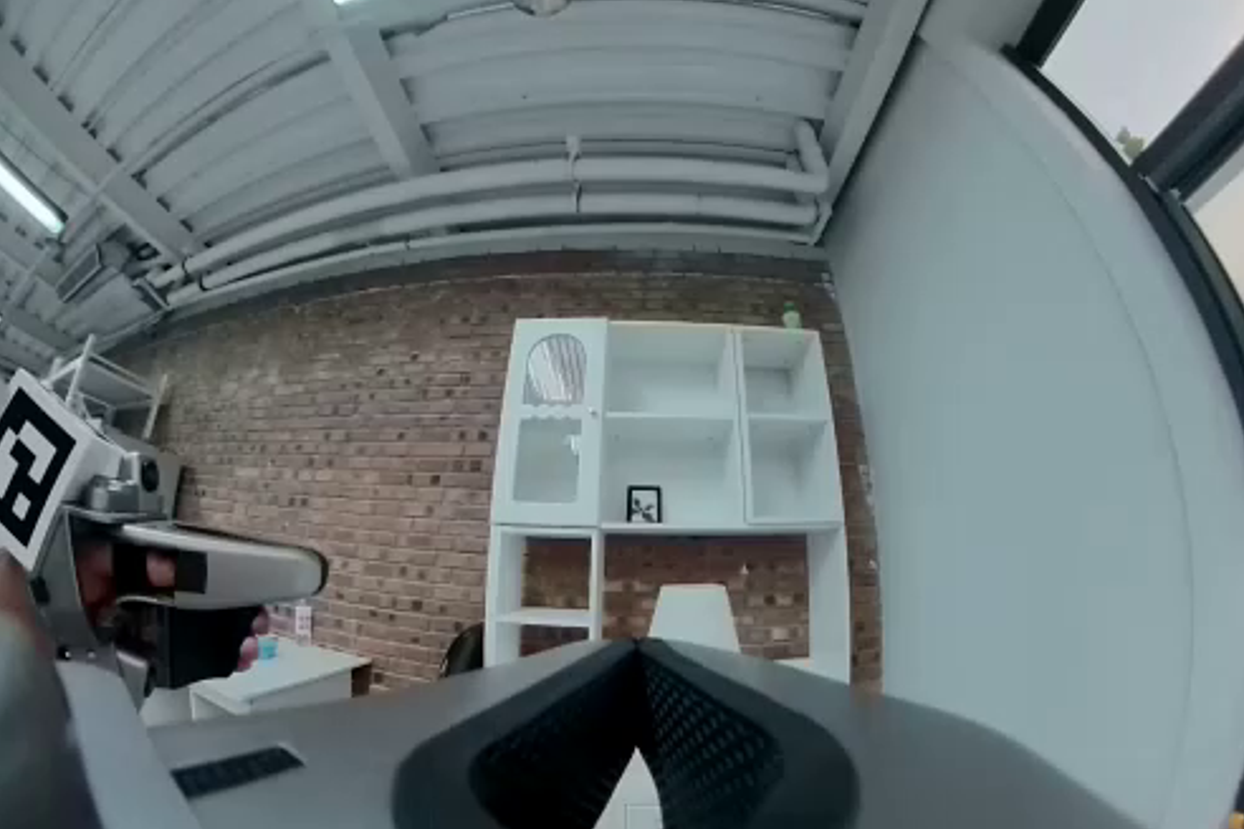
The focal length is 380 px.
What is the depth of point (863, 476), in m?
1.37
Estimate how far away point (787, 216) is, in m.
1.35
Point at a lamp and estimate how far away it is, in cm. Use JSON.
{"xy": [689, 615], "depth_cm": 77.4}
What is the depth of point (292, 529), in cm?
129.2
